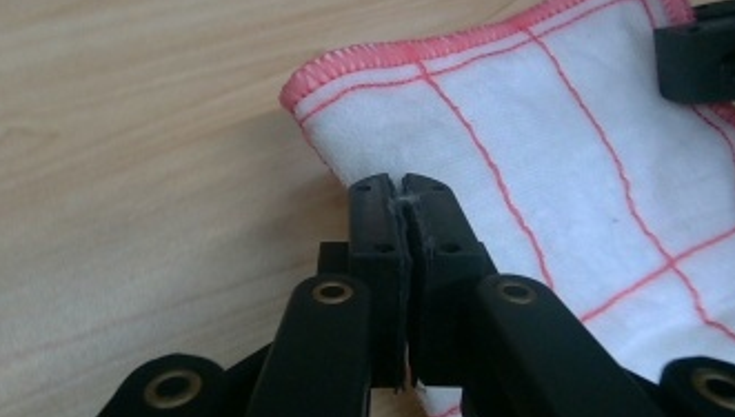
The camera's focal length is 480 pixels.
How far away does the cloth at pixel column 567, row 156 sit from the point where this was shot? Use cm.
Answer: about 14.1cm
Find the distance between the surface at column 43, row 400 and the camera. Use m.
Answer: about 0.112m
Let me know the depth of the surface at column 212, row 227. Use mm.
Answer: about 138mm
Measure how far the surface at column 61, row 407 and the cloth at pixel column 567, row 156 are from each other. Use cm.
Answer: about 14.8cm
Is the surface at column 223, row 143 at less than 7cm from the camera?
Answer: nope
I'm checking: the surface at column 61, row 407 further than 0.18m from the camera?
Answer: nope
